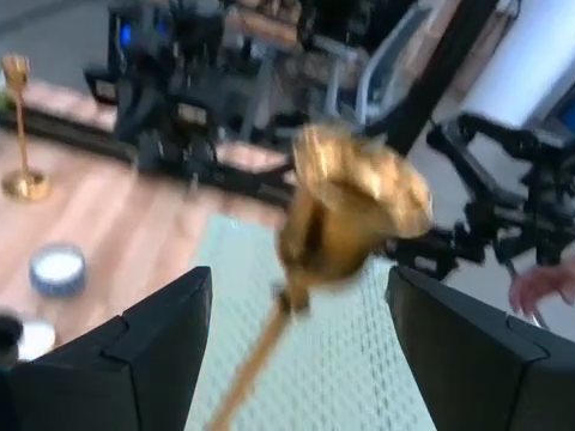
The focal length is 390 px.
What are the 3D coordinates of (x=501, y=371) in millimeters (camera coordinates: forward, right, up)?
(64, 35, -26)

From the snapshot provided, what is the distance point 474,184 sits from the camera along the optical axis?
0.827 metres

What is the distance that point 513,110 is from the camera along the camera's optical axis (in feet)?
11.892

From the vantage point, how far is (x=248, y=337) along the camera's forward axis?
533 millimetres

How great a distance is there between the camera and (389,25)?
6.817 ft

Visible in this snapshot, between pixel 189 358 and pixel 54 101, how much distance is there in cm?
90.5

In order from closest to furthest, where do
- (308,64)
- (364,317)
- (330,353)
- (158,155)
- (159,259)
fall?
(330,353)
(364,317)
(159,259)
(158,155)
(308,64)

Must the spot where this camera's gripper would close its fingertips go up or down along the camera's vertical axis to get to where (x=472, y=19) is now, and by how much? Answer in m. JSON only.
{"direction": "up", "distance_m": 0.303}

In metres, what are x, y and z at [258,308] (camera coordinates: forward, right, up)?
(0.574, -0.044, -0.138)

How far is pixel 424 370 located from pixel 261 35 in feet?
6.782

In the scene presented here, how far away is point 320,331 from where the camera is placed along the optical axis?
47.9 centimetres

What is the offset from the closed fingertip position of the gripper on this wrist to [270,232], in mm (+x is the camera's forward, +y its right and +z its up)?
(608, -38, -12)

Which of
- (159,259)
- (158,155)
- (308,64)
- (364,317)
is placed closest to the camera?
(364,317)

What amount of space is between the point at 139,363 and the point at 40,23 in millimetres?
4196

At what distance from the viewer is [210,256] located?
0.620m

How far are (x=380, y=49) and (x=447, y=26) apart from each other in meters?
1.675

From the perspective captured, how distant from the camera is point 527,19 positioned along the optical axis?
3323 mm

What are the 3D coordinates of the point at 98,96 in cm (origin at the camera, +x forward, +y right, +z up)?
(52.0, -26.1, 16.4)

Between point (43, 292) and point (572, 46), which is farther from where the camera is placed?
point (572, 46)

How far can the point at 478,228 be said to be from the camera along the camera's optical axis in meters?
0.811

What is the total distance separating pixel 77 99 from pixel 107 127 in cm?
14.4

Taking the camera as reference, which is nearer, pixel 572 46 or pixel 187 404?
pixel 187 404

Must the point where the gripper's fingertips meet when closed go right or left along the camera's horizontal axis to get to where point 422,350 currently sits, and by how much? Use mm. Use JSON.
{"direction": "right", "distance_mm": 26}

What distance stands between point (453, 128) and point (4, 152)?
0.934m

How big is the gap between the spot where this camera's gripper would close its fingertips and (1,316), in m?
0.206

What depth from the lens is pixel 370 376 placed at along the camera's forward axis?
44.9 centimetres

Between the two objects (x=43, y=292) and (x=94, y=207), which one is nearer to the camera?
(x=43, y=292)
